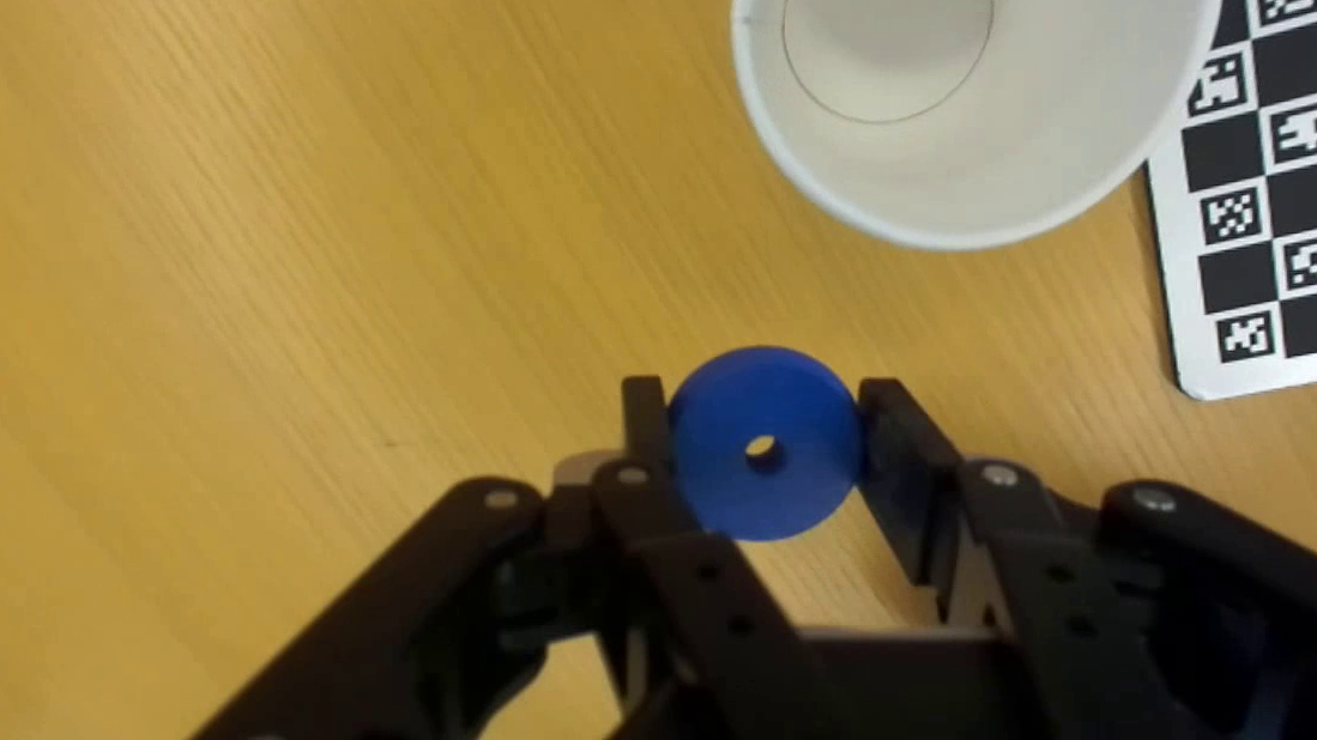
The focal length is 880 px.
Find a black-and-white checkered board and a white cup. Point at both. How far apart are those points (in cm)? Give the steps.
Black-and-white checkered board: pixel (1258, 179), depth ≈ 25.9 cm
White cup: pixel (977, 13), depth ≈ 25.9 cm
Offset across the image ≈ 9.6 cm
Depth offset = 25.9 − 25.9 = 0.0 cm
Straight-line distance = √(offset across the image² + depth offset²) = √(9.6² + 0.0²) = 9.6 cm
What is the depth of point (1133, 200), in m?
0.271
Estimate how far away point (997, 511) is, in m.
0.116
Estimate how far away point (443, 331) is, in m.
0.321
